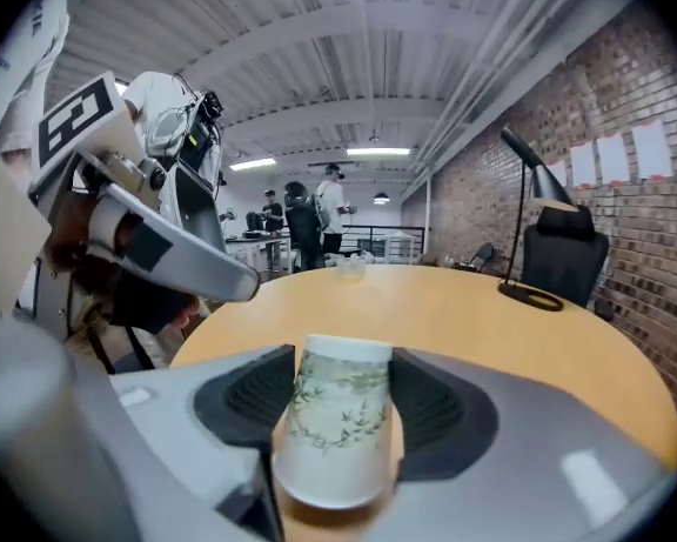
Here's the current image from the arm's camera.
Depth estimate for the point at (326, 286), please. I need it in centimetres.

53.5 centimetres

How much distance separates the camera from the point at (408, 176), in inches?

180.7 inches

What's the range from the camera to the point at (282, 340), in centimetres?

27.1 centimetres

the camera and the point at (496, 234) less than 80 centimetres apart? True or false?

false

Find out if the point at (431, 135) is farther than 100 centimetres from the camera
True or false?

true

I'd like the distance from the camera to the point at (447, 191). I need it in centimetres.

318.4 centimetres

